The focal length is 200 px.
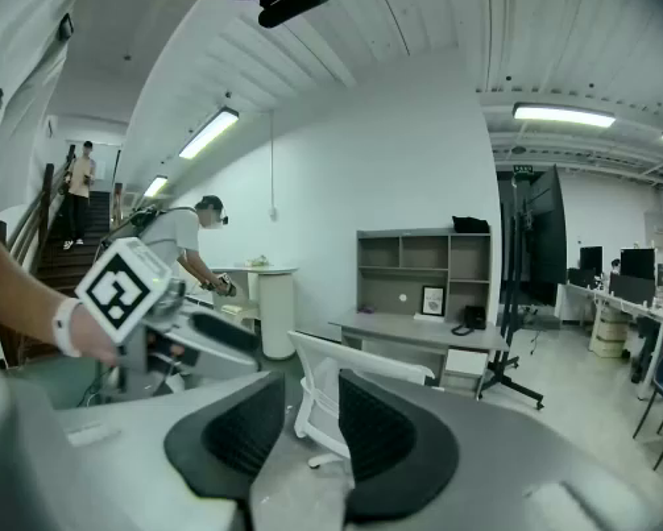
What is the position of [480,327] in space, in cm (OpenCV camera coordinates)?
(88.4, 35.3, 101.5)

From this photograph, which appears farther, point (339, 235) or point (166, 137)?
point (166, 137)

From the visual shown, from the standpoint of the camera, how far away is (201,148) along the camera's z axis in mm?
1916

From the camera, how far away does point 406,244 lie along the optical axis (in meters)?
1.394

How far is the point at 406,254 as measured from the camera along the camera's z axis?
1.400 m

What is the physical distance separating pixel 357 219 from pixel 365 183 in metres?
0.288

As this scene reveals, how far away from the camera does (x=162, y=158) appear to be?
2.409 m

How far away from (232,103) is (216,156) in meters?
1.023

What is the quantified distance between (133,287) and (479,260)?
5.092 ft

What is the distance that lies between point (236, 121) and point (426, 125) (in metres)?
2.261

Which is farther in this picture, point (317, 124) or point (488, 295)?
point (317, 124)

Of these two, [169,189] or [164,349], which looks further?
[169,189]

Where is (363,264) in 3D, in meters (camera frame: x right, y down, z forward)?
(0.245, -0.011, 1.542)

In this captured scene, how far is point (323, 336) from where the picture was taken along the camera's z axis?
1.795 metres

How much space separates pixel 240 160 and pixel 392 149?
6.256 ft

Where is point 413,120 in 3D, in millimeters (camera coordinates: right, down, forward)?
(632, -1086, 1284)

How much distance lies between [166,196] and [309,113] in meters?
3.985

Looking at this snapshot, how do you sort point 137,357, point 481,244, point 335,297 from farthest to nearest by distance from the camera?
point 335,297 > point 481,244 > point 137,357

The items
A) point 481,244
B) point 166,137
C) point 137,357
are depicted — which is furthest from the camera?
point 166,137

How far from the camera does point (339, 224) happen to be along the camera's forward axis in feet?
5.416

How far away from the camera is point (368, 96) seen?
1424mm

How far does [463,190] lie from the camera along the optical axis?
1186 mm

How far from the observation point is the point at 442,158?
4.023ft
